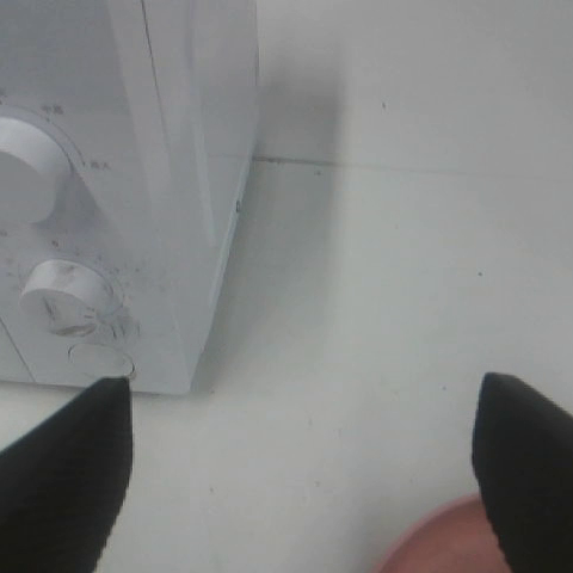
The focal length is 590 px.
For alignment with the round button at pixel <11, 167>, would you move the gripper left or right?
left
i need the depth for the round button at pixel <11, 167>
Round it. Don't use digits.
twenty-two centimetres
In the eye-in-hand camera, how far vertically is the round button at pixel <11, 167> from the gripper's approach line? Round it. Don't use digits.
three centimetres up
